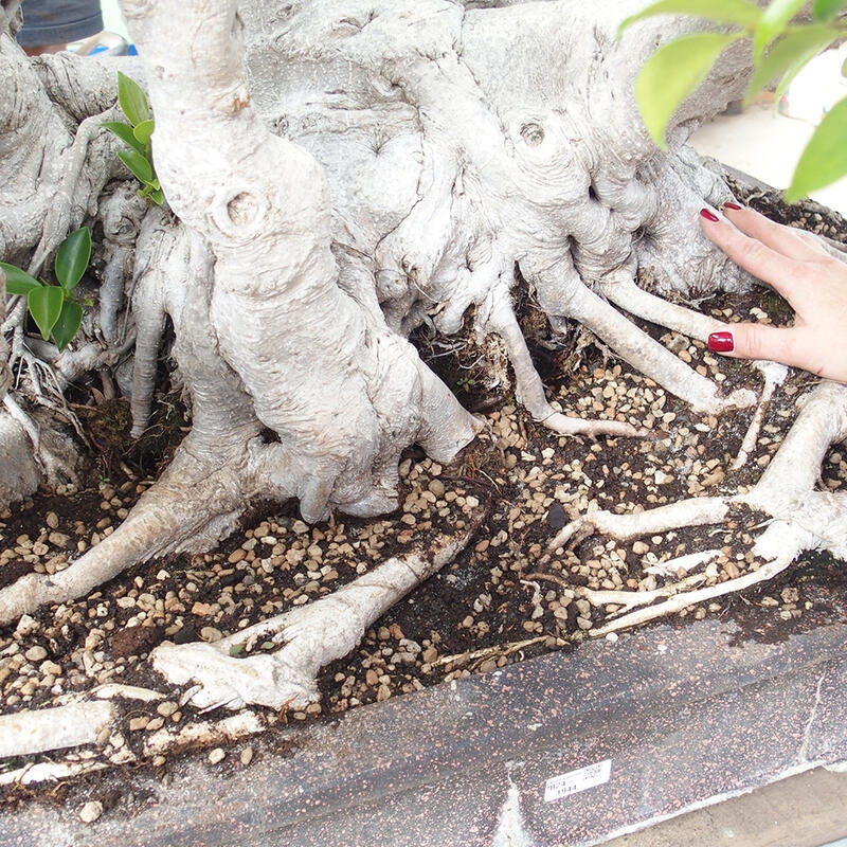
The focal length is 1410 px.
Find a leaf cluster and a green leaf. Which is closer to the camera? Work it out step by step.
Leaf cluster: at (137, 137), depth ≈ 103.6 cm
Green leaf: at (676, 77), depth ≈ 57.7 cm
Depths: 57.7 < 103.6
Closer: green leaf
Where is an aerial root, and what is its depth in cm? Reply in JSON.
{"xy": [300, 637], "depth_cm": 101.5}
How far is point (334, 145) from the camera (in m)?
1.126
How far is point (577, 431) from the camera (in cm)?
119.7
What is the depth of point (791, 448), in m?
1.143
